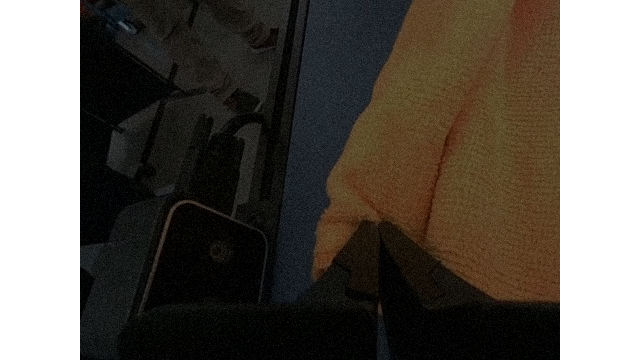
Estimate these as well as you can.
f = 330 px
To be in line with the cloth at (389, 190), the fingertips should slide 0.5 centimeters right.
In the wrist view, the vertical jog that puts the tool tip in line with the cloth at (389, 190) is 1.6 centimeters up.
